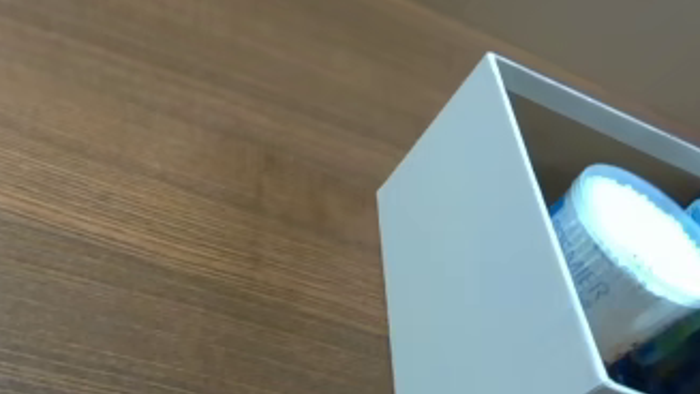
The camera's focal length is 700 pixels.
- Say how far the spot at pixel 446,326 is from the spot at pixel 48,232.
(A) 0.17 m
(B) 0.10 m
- A
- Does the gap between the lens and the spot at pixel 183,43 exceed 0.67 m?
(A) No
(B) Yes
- A
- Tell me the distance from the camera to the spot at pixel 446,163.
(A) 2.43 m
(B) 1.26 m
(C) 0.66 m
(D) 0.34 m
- D
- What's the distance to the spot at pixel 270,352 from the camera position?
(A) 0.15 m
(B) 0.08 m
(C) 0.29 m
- C
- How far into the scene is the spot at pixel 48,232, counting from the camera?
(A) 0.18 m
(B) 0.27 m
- B
